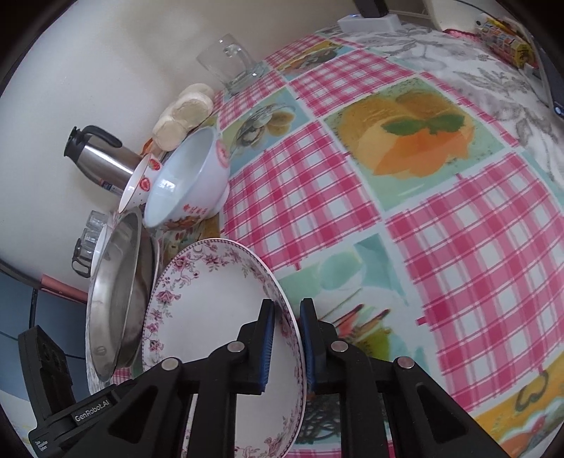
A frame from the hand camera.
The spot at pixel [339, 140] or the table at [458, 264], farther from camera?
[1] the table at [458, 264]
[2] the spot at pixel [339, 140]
[2] the spot at pixel [339, 140]

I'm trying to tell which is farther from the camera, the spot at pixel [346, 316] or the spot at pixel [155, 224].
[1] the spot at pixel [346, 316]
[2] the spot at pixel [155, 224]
[2] the spot at pixel [155, 224]

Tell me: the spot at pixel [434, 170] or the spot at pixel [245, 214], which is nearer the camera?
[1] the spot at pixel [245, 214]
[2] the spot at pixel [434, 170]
[2] the spot at pixel [434, 170]

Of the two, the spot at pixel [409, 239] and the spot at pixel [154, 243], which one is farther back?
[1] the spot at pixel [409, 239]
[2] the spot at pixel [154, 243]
[2] the spot at pixel [154, 243]

